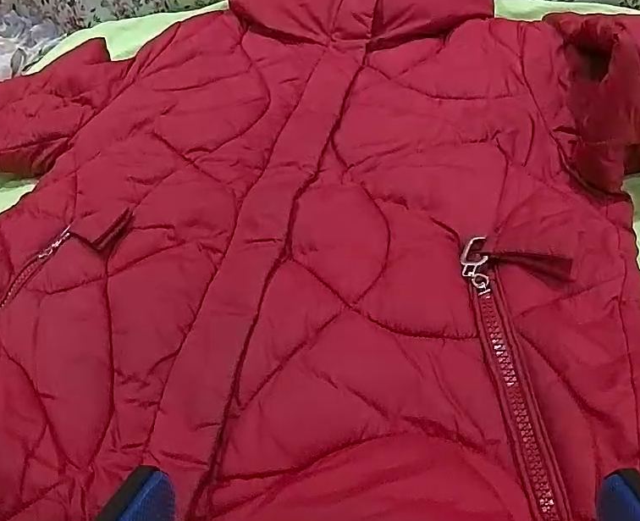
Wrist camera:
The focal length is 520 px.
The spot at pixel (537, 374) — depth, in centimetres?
Estimated at 21.5 centimetres.
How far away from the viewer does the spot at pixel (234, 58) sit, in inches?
About 18.3 inches from the camera.
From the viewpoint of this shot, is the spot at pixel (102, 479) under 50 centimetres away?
Yes
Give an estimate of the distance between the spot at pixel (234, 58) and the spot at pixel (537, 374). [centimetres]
39.3 centimetres or so.
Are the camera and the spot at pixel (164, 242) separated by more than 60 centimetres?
No
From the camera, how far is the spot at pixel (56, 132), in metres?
Somewhere near 0.444 metres.
